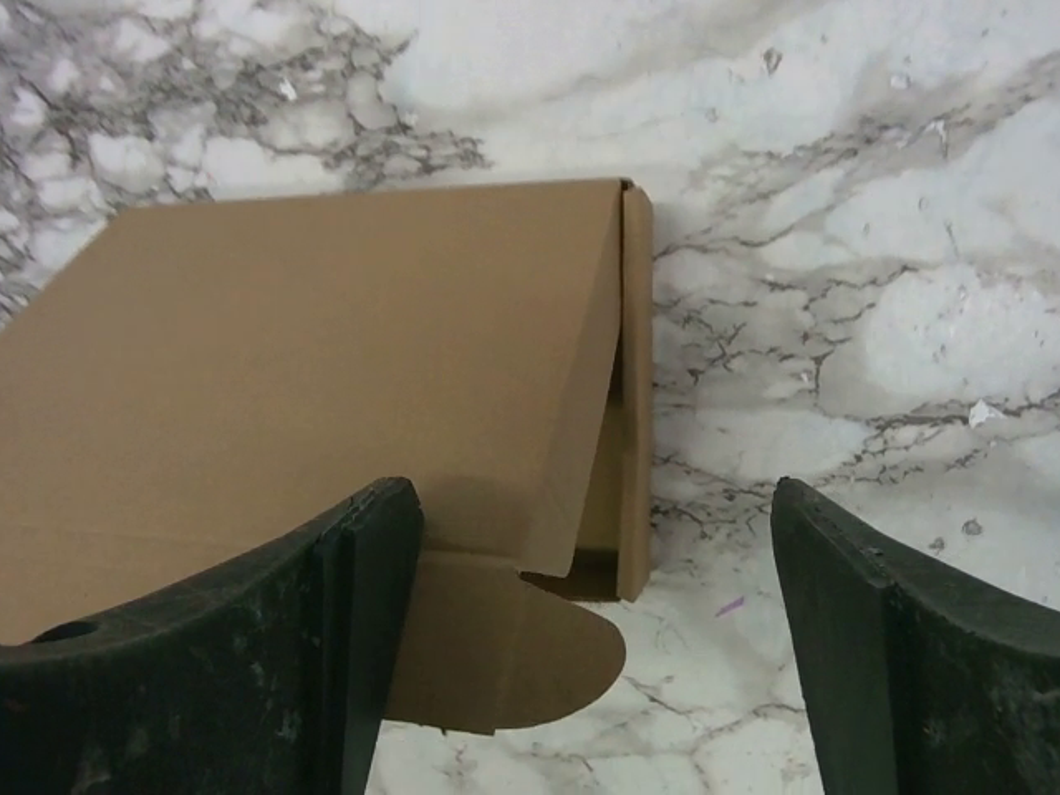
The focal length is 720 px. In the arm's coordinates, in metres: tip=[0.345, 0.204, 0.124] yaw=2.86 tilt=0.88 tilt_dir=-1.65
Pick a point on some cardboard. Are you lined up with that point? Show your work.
Cardboard: at (285, 348)
Going straight down, the gripper lands at: (679, 448)
Offset right in the picture ~ -0.095 m
Offset up in the picture ~ 0.033 m
Picture right, in the arm's axes = (cos(yaw), sin(yaw)) = (cos(2.86), sin(2.86)) = (-0.961, 0.278)
Picture up, in the arm's axes = (-sin(yaw), cos(yaw)) = (-0.278, -0.961)
Move = offset right * picture right + offset up * picture up = -0.095 * (-0.961, 0.278) + 0.033 * (-0.278, -0.961) = (0.082, -0.058) m
Target = tip + move = (0.345, 0.204) + (0.082, -0.058) = (0.427, 0.146) m
Distance to move = sqrt(0.082**2 + (-0.058)**2) = 0.100 m
Lined up (within 0.02 m)? 0.100 >= 0.02, so no
